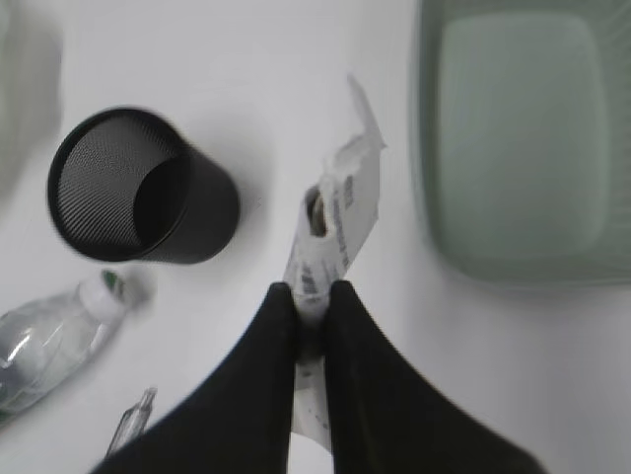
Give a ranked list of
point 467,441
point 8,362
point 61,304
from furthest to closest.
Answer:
point 61,304
point 8,362
point 467,441

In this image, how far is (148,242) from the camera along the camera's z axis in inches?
13.23

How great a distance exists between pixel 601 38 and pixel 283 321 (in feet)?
1.126

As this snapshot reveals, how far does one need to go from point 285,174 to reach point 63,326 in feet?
0.609

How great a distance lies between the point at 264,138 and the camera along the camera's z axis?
0.350 m

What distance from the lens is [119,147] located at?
0.979 feet

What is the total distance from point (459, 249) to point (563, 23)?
0.572 feet

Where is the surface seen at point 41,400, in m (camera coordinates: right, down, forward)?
(-0.197, 0.130, 0.349)

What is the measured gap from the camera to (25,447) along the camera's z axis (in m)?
0.346

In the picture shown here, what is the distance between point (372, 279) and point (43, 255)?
0.789ft

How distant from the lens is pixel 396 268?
0.331m

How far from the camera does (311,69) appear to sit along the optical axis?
351mm

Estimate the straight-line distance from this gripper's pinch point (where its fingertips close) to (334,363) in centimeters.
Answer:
2.4

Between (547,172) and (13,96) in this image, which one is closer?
(547,172)

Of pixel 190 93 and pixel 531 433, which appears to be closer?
pixel 531 433

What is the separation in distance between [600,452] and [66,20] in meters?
0.484

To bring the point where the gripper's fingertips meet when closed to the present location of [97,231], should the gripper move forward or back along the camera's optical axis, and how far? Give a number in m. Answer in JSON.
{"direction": "forward", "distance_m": 0.170}

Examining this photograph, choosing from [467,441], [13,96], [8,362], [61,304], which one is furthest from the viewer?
[13,96]

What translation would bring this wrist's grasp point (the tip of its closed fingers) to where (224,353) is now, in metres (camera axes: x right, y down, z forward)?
(-0.063, 0.068, 0.217)

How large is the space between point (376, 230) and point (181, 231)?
136 mm

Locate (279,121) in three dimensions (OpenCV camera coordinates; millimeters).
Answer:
(-27, -70, 350)

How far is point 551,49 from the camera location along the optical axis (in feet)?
1.107

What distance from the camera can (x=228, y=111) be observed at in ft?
1.164

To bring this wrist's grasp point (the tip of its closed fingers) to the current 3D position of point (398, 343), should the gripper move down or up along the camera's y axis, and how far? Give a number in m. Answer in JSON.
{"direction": "down", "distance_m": 0.058}

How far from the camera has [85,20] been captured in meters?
0.375

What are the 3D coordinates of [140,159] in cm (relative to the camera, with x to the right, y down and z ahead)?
(-11.9, -4.0, 32.6)

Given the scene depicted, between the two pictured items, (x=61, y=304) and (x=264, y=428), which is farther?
(x=61, y=304)
